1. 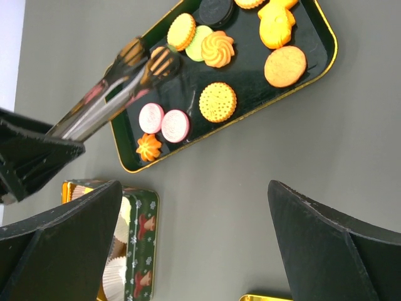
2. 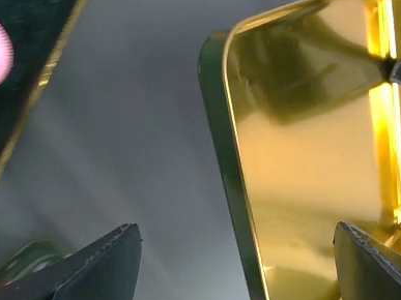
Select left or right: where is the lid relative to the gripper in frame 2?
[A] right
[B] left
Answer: A
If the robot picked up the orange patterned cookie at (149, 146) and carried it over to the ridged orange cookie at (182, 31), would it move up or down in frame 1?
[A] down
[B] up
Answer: B
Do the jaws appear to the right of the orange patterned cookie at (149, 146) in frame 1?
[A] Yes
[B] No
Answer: A
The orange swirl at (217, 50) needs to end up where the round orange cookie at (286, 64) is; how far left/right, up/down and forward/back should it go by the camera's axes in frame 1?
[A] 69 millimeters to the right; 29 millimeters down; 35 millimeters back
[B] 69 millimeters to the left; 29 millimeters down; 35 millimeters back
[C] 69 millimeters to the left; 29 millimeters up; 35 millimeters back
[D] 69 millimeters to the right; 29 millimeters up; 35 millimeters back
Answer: A
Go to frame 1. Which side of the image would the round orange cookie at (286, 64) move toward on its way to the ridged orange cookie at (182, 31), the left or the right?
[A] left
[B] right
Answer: A
